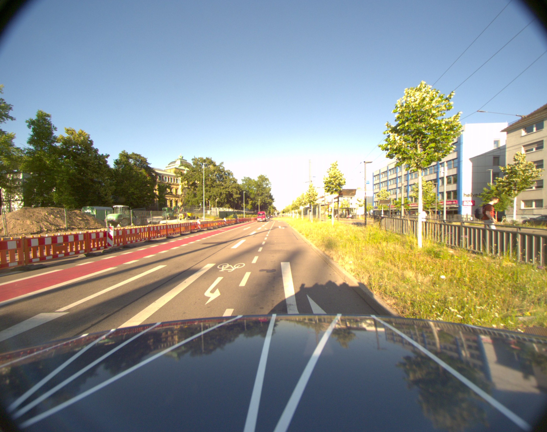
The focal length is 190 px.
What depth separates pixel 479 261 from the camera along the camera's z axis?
505cm

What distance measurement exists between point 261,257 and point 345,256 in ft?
10.2

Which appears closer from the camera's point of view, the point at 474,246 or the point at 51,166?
the point at 474,246

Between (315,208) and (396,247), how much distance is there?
23.2m

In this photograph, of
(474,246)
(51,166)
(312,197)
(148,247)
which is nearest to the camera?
(474,246)

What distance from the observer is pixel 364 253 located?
7.05 metres

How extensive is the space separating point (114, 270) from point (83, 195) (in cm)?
4367

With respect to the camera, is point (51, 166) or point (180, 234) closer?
point (180, 234)

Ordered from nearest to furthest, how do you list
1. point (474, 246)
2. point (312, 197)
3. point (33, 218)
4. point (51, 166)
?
1. point (474, 246)
2. point (33, 218)
3. point (312, 197)
4. point (51, 166)

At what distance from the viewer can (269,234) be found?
1604 centimetres

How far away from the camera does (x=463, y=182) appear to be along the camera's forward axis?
127ft

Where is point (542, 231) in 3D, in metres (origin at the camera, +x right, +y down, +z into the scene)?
(17.51, 0.85, 12.54)

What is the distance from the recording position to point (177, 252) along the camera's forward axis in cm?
943

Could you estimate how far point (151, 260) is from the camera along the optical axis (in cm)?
777

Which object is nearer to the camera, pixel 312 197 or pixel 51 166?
pixel 312 197

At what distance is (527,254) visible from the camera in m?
4.42

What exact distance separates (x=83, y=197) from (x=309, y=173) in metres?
42.5

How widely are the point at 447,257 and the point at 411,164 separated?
3078 mm

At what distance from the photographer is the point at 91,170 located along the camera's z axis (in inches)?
1449

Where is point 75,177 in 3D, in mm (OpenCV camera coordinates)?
(-36062, -7456, 34844)

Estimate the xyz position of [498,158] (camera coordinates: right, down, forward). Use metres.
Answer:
(44.95, -11.91, 38.63)

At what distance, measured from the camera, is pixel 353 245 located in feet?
26.8

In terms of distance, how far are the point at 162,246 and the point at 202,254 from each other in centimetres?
469
